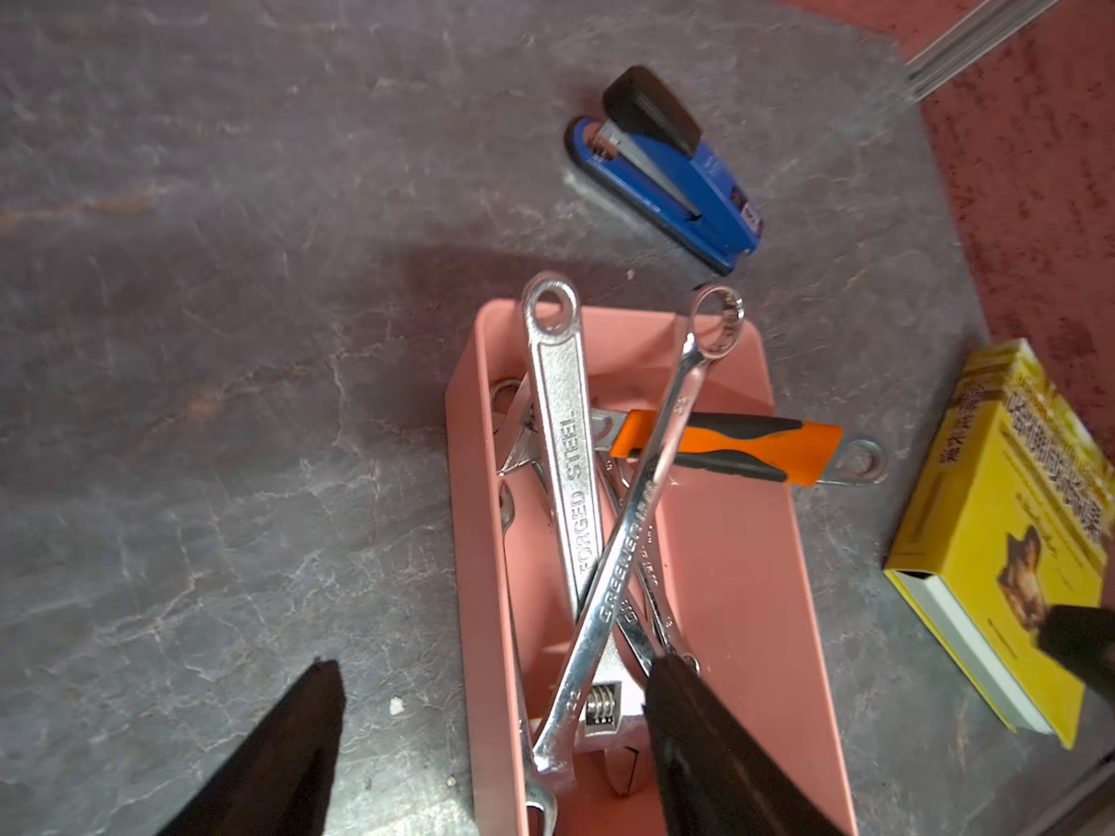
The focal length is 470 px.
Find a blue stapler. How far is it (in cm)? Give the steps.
Position in the image: (642, 149)
Endpoints: (604, 108), (750, 254)
Span in the image = sqrt((750 - 604)^2 + (254 - 108)^2) = 206 px
True span ≈ 14.4 cm
Depth = focal length * true span / span in the image = 470 * 14.4 / 206 = 32.9 cm
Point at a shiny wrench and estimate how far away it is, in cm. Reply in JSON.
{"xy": [553, 750], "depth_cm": 21.3}
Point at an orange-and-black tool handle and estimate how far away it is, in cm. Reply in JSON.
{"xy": [767, 448], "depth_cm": 21.9}
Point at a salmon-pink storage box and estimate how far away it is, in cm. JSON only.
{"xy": [734, 573], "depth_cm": 25.3}
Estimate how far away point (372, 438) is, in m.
0.245
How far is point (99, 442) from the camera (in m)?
0.204
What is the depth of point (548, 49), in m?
0.346
